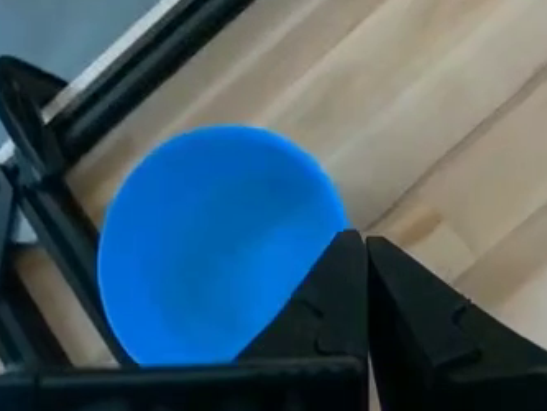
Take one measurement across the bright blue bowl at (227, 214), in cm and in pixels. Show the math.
Actual span ≈ 11.9 cm
Opposite edges: (122, 344), (288, 140)
Span in the image = √((288 - 122)² + (344 - 140)²) = 263 px
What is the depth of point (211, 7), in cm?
29.2
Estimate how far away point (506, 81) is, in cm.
26.7
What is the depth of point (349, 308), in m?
0.073
